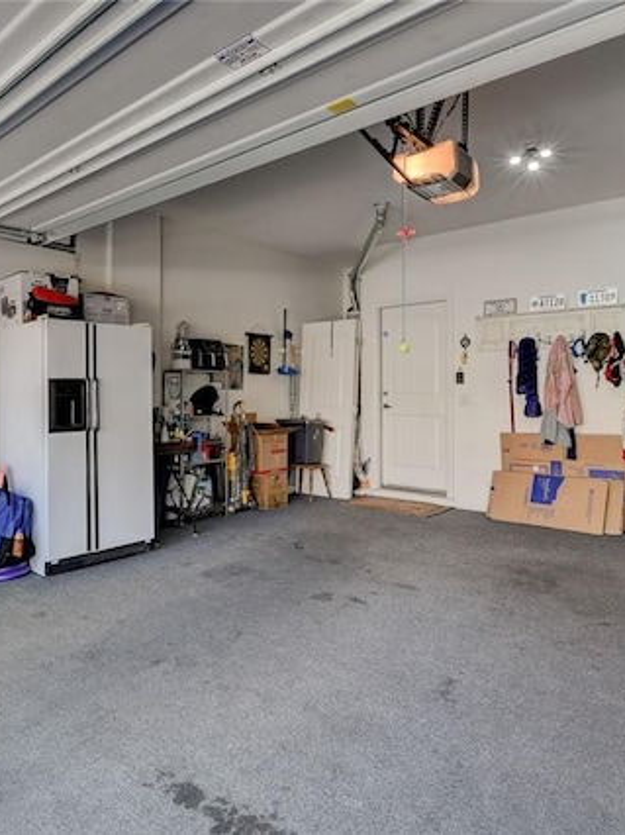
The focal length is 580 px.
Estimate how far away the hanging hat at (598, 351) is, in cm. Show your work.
Endpoints: (597, 332), (597, 371)
Actual span ≈ 36.7 cm
Apparent span = 371 − 332 = 39 px
Distance from the camera = focal length × actual span / apparent span = 580 × 36.7 / 39 = 545.8 cm
